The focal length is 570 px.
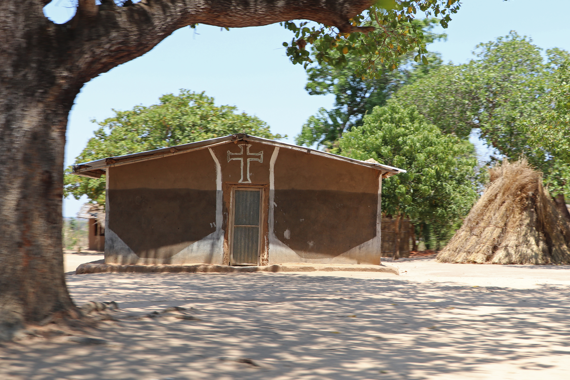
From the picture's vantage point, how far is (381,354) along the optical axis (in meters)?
4.73

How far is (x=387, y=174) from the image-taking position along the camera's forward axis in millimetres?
14566

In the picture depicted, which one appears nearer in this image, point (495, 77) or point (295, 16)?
point (295, 16)

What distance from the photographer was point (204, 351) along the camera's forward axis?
4526 mm

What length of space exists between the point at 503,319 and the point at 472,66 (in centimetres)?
2284

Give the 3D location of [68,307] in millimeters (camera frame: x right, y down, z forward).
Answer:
(-1900, 1026, 5079)

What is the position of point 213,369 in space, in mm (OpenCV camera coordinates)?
(-502, 1263, 4064)

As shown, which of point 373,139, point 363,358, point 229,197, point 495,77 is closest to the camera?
point 363,358

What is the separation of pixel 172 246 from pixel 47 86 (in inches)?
336

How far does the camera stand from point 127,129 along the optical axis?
23716 mm

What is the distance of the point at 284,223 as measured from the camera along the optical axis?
13.4m

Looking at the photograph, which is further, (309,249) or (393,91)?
(393,91)

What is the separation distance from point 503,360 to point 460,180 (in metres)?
19.1

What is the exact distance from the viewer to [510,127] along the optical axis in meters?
25.5

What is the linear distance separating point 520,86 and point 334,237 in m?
17.1

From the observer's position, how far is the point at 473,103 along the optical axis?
2692 cm

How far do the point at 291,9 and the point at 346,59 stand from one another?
3871 mm

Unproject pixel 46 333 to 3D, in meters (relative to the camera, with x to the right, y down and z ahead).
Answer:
(-1.91, 1.15, 4.64)

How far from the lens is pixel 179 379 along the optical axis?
12.5 feet

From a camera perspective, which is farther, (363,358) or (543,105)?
(543,105)

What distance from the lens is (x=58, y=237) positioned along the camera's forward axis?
5106 millimetres

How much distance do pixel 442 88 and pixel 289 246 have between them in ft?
53.9

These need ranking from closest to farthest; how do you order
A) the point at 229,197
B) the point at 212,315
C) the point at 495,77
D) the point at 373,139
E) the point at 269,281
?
1. the point at 212,315
2. the point at 269,281
3. the point at 229,197
4. the point at 373,139
5. the point at 495,77
